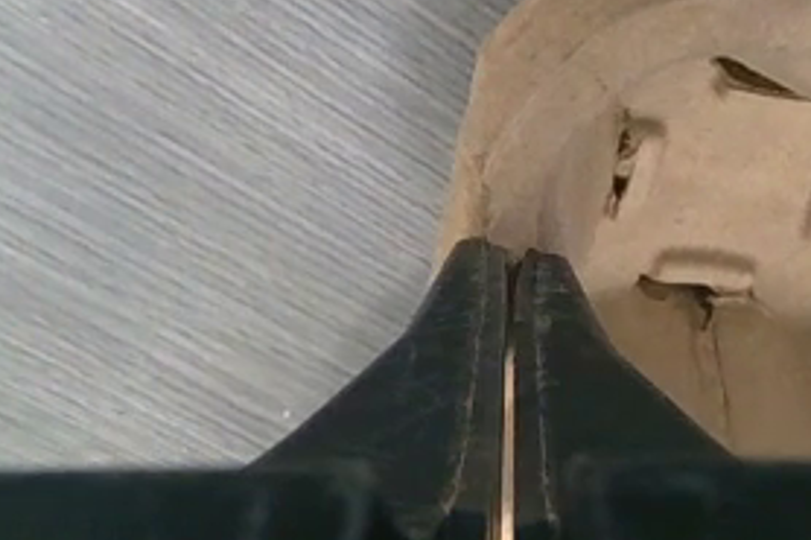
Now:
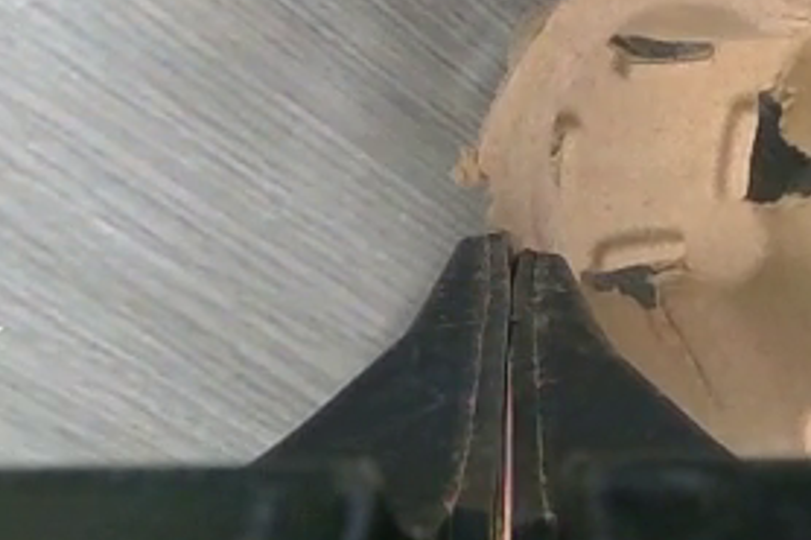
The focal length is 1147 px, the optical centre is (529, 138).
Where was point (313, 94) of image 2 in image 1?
[193, 135]
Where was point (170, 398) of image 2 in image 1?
[96, 394]
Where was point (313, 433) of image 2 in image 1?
on the gripper
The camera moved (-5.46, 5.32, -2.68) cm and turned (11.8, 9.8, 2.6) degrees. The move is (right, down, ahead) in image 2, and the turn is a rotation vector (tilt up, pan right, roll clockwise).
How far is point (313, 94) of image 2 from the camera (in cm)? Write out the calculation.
In image 1: (193, 135)
Lens distortion: small
Without the rotation = (193, 135) rotated by (-11.8, -9.8, -2.6) degrees = (-39, 405)
Parallax in x = -39 - 313 = -352 px
Pixels from centre = -39 - 529 = -568 px
Depth = (focal length * move right - pixels from centre * move ahead) / parallax = (1147 * (-5.46) - (-568) * (-2.68)) / (-352) = (-6262.62 - 1522.24) / (-352) = -7784.86 / (-352) = 22.1 cm
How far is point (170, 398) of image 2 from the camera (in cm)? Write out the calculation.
In image 1: (96, 394)
Lens distortion: small
Without the rotation = (96, 394) rotated by (-11.8, -9.8, -2.6) degrees = (-172, 723)
Parallax in x = -172 - 170 = -342 px
Pixels from centre = -172 - 529 = -701 px
Depth = (focal length * move right - pixels from centre * move ahead) / parallax = (1147 * (-5.46) - (-701) * (-2.68)) / (-342) = (-6262.62 - 1878.68) / (-342) = -8141.3 / (-342) = 23.8 cm
